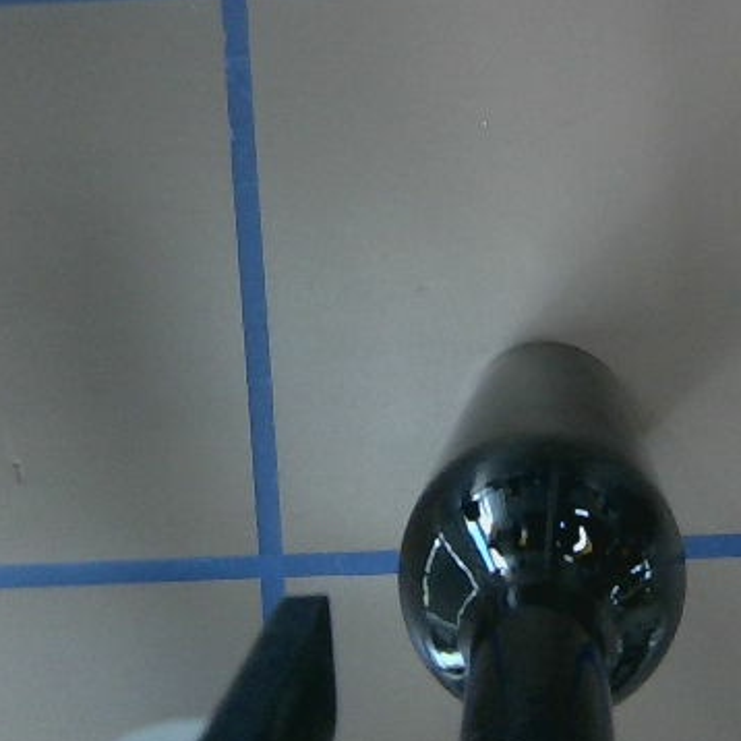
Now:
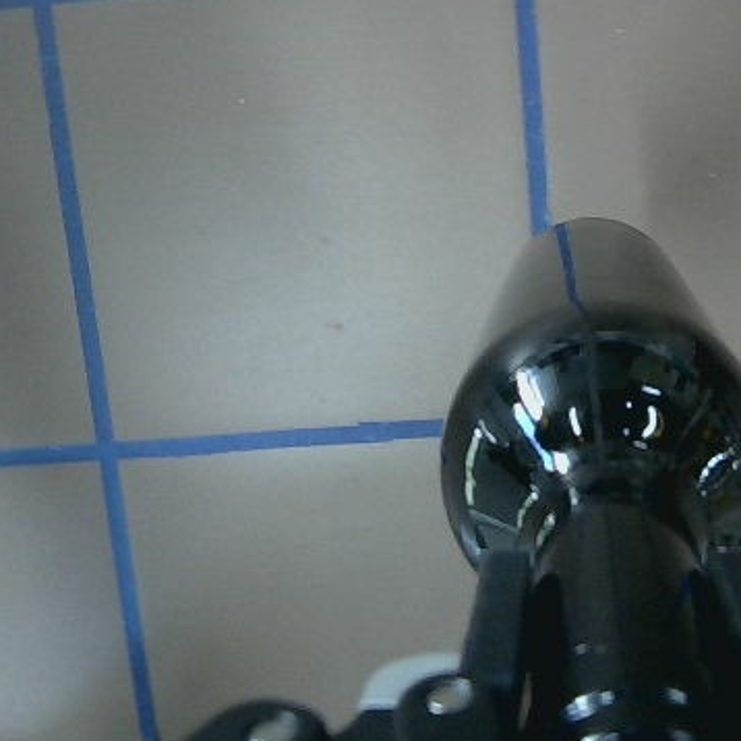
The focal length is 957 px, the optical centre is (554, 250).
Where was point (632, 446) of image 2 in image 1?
moved
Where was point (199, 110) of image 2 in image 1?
[428, 134]
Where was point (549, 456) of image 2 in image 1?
moved
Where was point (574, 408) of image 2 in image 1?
moved
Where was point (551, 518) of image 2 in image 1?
moved
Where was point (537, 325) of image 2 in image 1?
moved
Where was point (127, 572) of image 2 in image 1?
hidden
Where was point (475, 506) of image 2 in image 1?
moved
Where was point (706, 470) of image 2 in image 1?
moved
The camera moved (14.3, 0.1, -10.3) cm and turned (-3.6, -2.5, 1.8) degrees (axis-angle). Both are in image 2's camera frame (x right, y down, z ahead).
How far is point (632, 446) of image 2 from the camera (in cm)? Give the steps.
Same point in image 1: it moved, so can't triangulate
Depth by eye ≈ 18.6 cm
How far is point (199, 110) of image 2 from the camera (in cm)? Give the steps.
Same point in image 1: (428, 134)
Lens distortion: small
Corrected for the turn = (428, 134) rotated by (3.6, 2.5, -1.8) degrees = (465, 77)
Shift in x = 465 - 199 = 266 px
Pixels from centre = 465 - 554 = -89 px
Depth = (focal length * move right - pixels from centre * move ahead) / shift = (957 * 14.3 - (-89) * (-10.3)) / 266 = (13685.1 - 916.7) / 266 = 12768.4 / 266 = 48.0 cm
